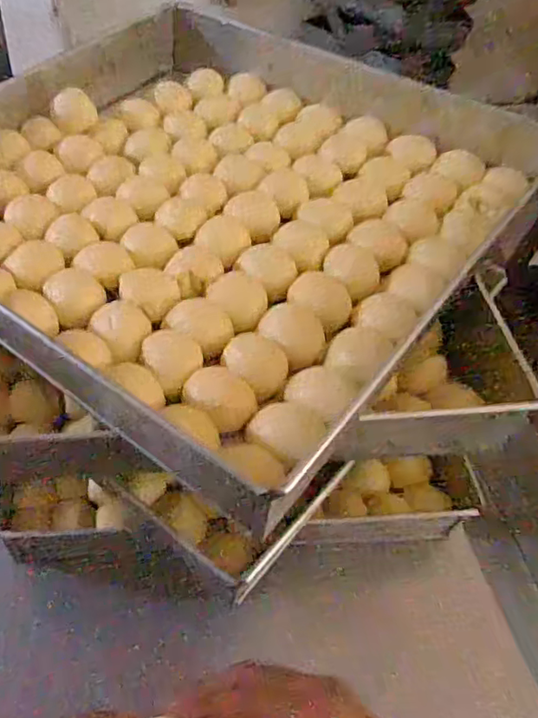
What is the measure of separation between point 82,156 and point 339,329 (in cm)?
27.5

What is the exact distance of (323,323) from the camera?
411 mm

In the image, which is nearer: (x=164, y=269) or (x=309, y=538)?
(x=164, y=269)

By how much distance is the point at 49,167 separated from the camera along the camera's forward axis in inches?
18.74

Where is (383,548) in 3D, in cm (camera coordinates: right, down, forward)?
(10.0, 17.5, 54.7)

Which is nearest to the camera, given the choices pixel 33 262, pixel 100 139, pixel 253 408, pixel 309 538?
pixel 253 408

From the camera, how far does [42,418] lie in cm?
39.3

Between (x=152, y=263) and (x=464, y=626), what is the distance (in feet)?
1.32

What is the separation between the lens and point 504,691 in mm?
495

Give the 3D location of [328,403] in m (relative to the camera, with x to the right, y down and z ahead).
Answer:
(0.032, 0.027, 0.354)

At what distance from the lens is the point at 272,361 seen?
1.259 ft

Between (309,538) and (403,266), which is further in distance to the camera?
(309,538)

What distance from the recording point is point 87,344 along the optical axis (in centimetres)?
36.8

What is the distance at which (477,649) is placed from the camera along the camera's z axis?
0.51m

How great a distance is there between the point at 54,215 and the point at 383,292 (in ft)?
0.85

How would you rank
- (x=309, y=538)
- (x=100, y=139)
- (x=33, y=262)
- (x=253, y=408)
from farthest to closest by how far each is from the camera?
(x=309, y=538) > (x=100, y=139) > (x=33, y=262) > (x=253, y=408)

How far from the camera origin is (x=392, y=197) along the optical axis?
1.665ft

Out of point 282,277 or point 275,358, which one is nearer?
point 275,358

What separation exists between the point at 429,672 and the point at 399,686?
0.100ft

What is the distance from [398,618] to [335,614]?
5.5 centimetres

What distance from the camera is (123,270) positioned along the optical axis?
416mm

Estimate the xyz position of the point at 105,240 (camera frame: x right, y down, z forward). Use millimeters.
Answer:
(-129, -92, 434)

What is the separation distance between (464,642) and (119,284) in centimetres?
41.6
